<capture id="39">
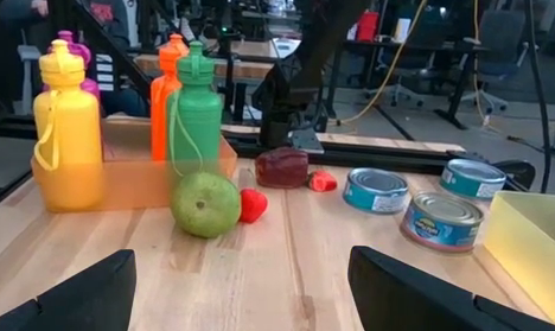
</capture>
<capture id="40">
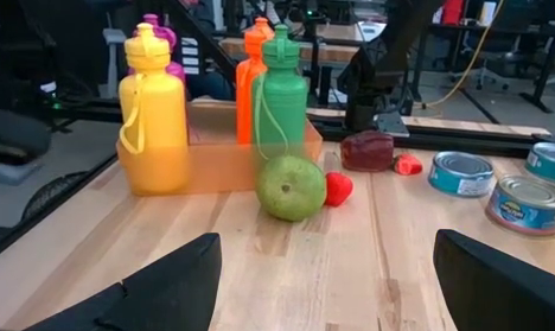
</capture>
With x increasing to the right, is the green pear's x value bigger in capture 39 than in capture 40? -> No.
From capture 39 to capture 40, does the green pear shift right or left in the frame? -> Right.
